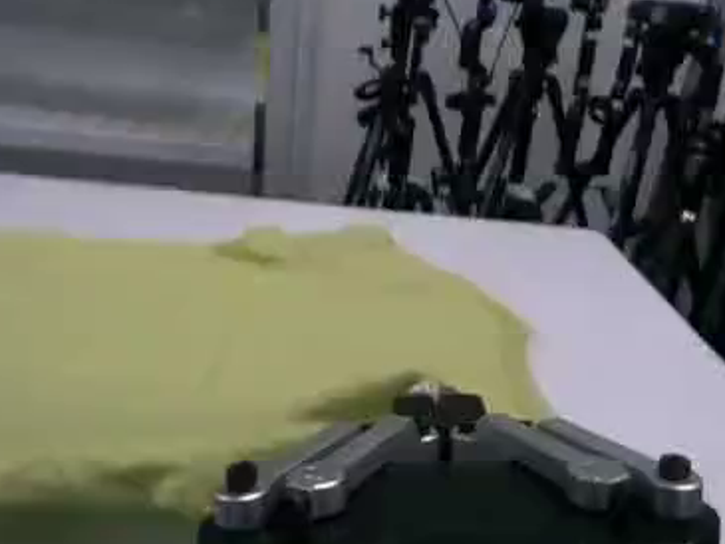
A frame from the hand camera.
closer: the spot at pixel (62,304) or the spot at pixel (636,314):
spot at pixel (62,304)
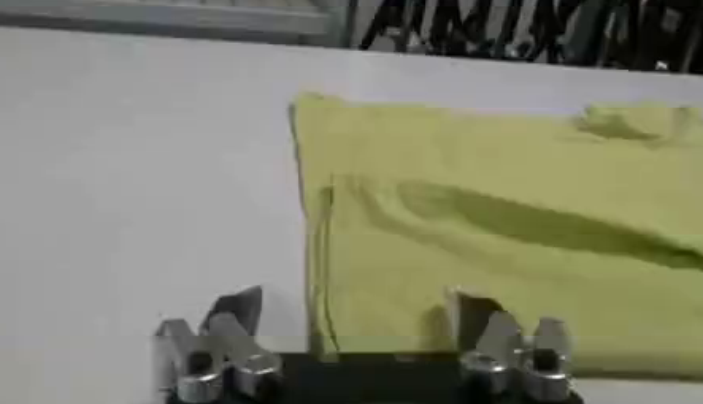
closer: the spot at pixel (213,281) or the spot at pixel (278,67):
spot at pixel (213,281)
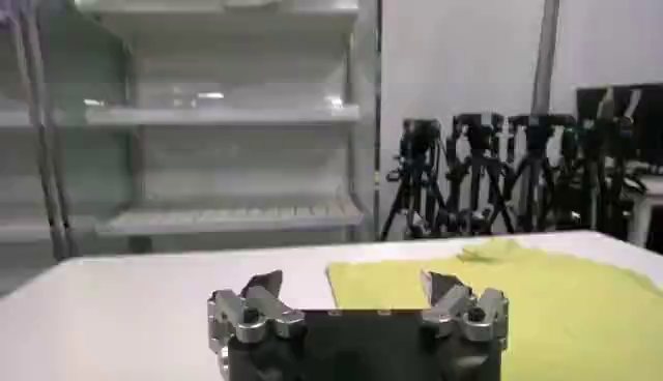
closer: the spot at pixel (629,328) or the spot at pixel (35,244):
spot at pixel (629,328)
